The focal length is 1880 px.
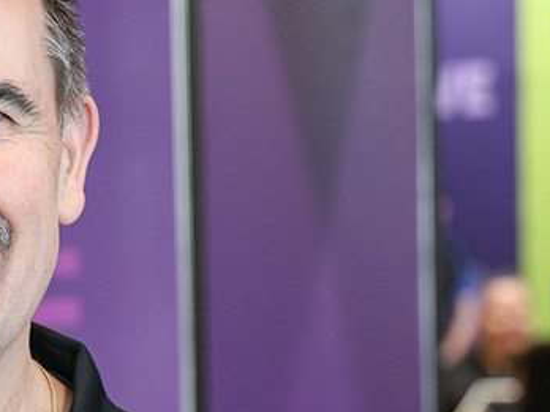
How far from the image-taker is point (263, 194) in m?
3.10

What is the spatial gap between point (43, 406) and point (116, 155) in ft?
3.87

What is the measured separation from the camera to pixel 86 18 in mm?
2904

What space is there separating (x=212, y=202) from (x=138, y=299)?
192 mm

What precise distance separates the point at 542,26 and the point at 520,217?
2.36 ft

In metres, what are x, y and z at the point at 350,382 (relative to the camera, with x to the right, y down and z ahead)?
(0.14, 0.32, 3.39)

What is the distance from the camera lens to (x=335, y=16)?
130 inches

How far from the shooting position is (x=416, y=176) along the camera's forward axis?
3.60 meters

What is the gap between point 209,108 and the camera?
2949 millimetres

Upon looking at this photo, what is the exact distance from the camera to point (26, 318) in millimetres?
1664

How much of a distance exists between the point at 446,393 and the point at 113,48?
4146 mm

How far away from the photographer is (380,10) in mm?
3448

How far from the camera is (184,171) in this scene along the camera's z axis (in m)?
2.92

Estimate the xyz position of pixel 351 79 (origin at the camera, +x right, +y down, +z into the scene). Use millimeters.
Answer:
(137, -225, 3362)

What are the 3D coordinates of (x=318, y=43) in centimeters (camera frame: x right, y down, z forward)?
(8, -28, 326)

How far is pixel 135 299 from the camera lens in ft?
9.58

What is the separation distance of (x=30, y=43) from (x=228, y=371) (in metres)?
1.40
